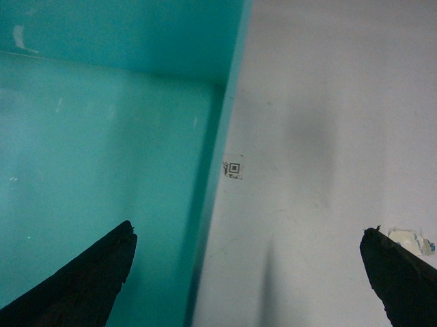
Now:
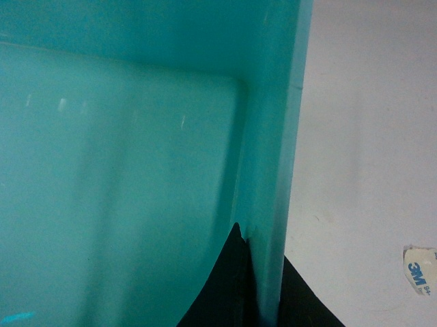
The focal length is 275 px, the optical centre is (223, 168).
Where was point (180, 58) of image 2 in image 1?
[208, 68]
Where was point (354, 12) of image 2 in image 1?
[360, 25]
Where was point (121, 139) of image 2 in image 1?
[157, 137]
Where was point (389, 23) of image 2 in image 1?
[391, 36]
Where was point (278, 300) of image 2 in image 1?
on the gripper
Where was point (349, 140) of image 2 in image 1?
[352, 140]
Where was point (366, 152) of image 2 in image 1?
[366, 151]
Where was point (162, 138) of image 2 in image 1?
[191, 137]
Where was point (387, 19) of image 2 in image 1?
[389, 32]
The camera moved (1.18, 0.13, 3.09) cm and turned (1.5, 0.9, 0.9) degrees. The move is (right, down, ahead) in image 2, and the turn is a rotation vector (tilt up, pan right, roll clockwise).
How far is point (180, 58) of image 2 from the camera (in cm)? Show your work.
Same point in image 1: (208, 68)
Lens distortion: small
Corrected for the turn = (208, 68) rotated by (-1.5, -0.9, -0.9) degrees = (202, 76)
Disparity in x = 202 − 180 = 22 px
Pixels from centre = 202 − 223 = -21 px
Depth = (focal length × move right − pixels from centre × move ahead) ÷ disparity = (275 × 1.18 − (-21) × 3.09) ÷ 22 = (324.5 − (-64.89)) ÷ 22 = 389.39 ÷ 22 = 17.7 cm
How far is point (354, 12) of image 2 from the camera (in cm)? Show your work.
Same point in image 1: (360, 25)
Lens distortion: small
Corrected for the turn = (360, 25) rotated by (-1.5, -0.9, -0.9) degrees = (351, 33)
Disparity in y = 33 − 12 = 21 px
Pixels from centre = 33 − 168 = -135 px
Depth = (focal length × move down − pixels from centre × move ahead) ÷ disparity = (275 × 0.13 − (-135) × 3.09) ÷ 21 = (35.75 − (-417.15)) ÷ 21 = 452.9 ÷ 21 = 21.6 cm
